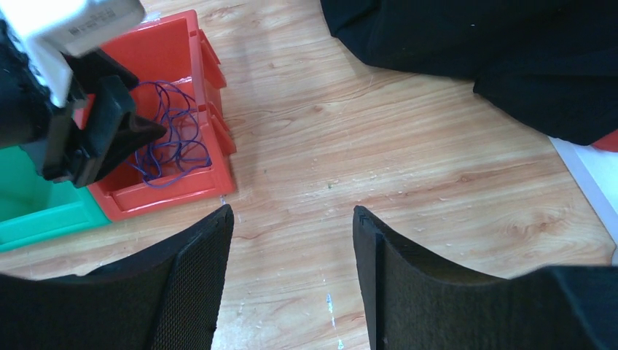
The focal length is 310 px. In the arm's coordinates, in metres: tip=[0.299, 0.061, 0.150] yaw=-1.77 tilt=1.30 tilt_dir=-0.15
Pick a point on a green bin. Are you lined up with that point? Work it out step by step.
Green bin: at (28, 196)
Spot straight below the gripper: (323, 260)
Gap right in the image: about -0.314 m
Gap up in the image: about 0.069 m
Image right, in the arm's axes = (cos(yaw), sin(yaw)) = (cos(-1.77), sin(-1.77)) = (-0.198, -0.980)
Image up, in the arm's axes = (-sin(yaw), cos(yaw)) = (0.980, -0.198)
Move = gap right * image right + gap up * image up = -0.314 * (-0.198, -0.980) + 0.069 * (0.980, -0.198) = (0.130, 0.294) m
Goal = tip + move = (0.299, 0.061) + (0.130, 0.294) = (0.429, 0.355) m
Distance to move = sqrt(0.130^2 + 0.294^2) = 0.321 m
Lined up (within 0.02 m)? 0.321 >= 0.02, so no
